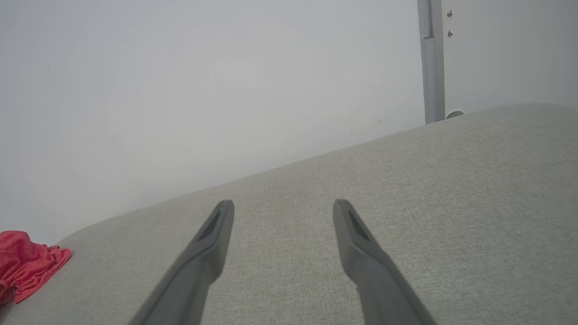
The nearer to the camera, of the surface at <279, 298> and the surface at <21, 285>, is the surface at <279, 298>.
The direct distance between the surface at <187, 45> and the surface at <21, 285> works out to 0.554 metres.
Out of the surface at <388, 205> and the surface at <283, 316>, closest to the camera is the surface at <283, 316>.
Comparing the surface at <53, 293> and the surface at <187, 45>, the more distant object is the surface at <187, 45>.
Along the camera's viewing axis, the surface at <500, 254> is 0.204 metres out.
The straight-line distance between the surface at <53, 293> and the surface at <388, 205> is 0.536 metres.
